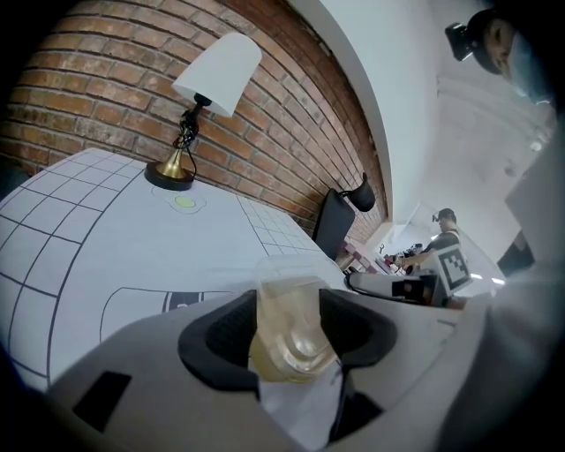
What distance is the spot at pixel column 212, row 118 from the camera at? 309 millimeters
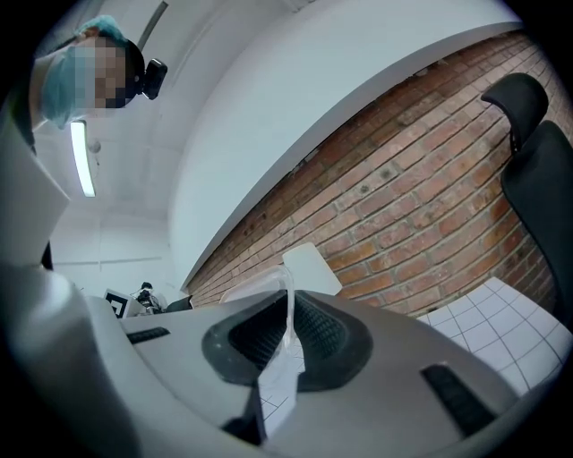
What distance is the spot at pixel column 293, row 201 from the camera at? 587 millimeters
